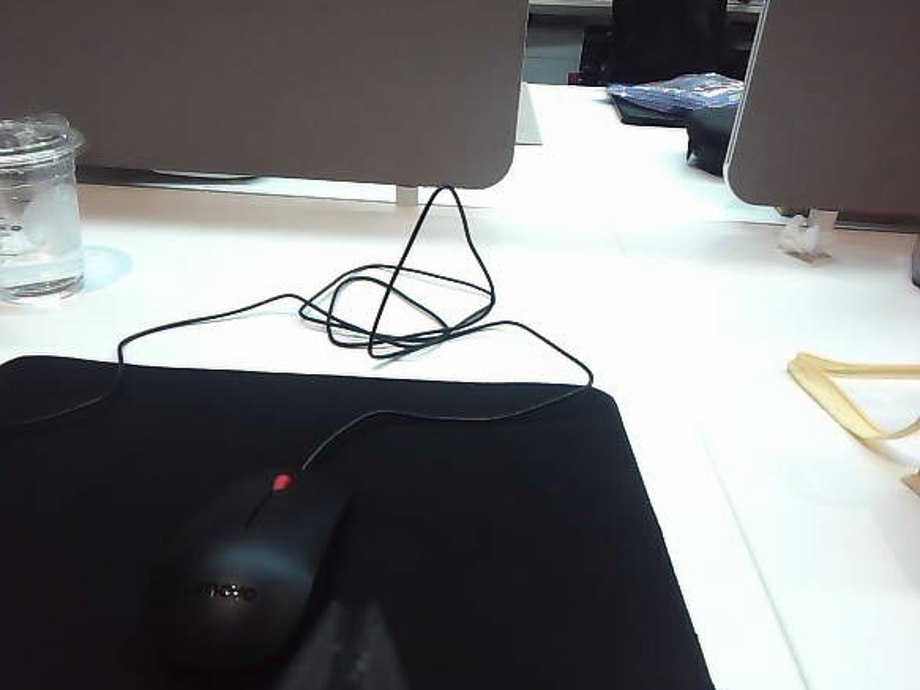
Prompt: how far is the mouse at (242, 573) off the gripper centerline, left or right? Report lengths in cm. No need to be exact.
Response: 6 cm left

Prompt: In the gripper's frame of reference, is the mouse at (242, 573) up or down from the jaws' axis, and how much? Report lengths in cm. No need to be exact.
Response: 12 cm down

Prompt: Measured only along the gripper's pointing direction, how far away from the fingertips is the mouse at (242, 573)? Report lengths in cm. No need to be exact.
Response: 11 cm

